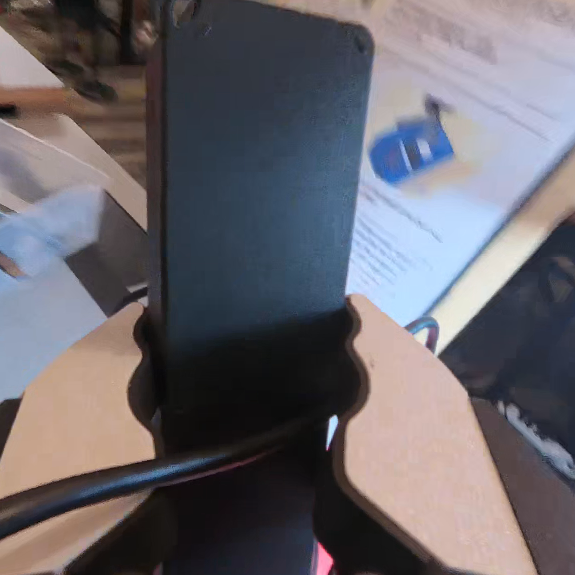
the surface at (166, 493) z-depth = 0.069 m
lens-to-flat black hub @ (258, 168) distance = 0.098 m
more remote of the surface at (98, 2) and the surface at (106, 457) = the surface at (98, 2)
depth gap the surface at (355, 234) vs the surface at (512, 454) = 0.316 m
